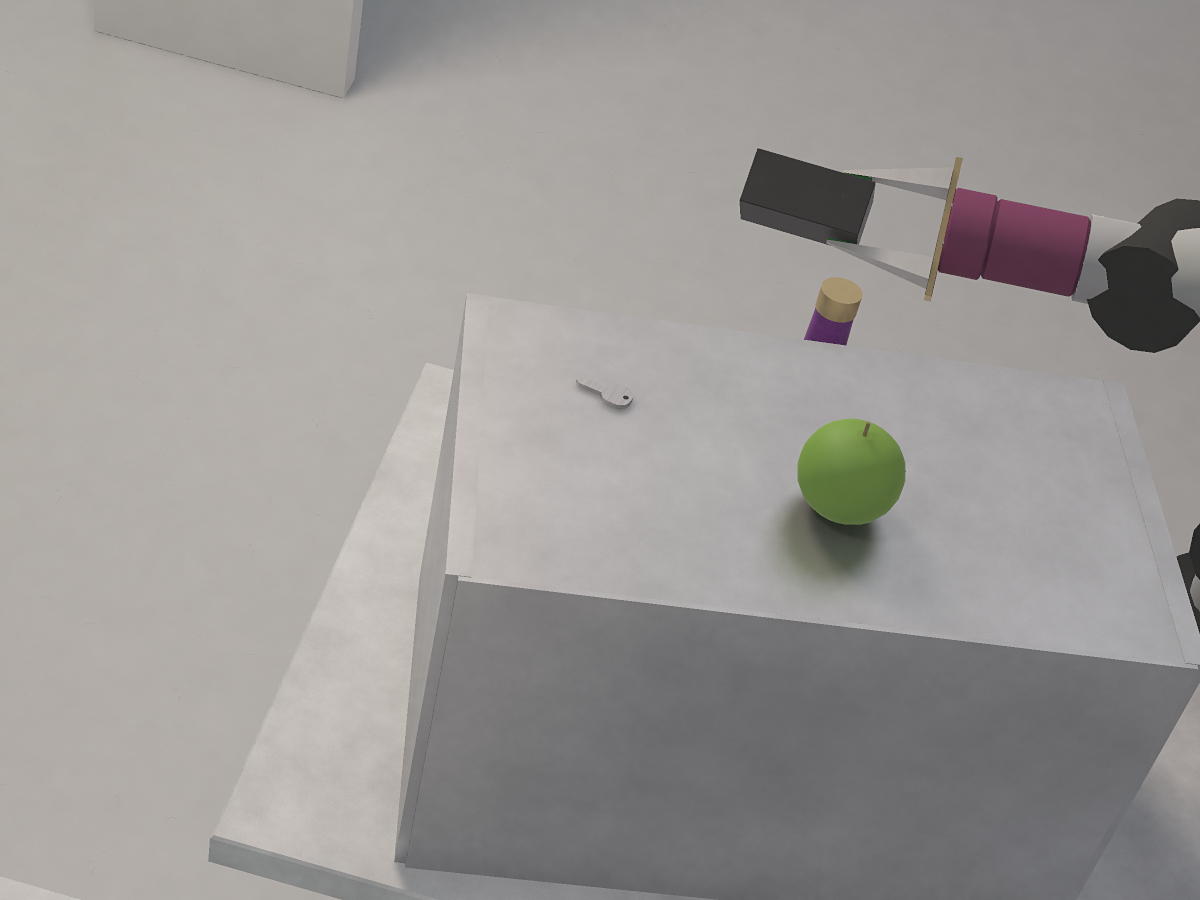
### Is it the key at <609, 393> or the box at <805, 199> that's closer to the camera? Tell me briefly.
The key, I think.

### How far off is the spot at pixel <1082, 853> from whoever took this picture? Tell me briefly.
Estimated at 1.35 m.

### the spot at pixel <700, 357> further from lens than the spot at pixel <287, 471>
True or false?
false

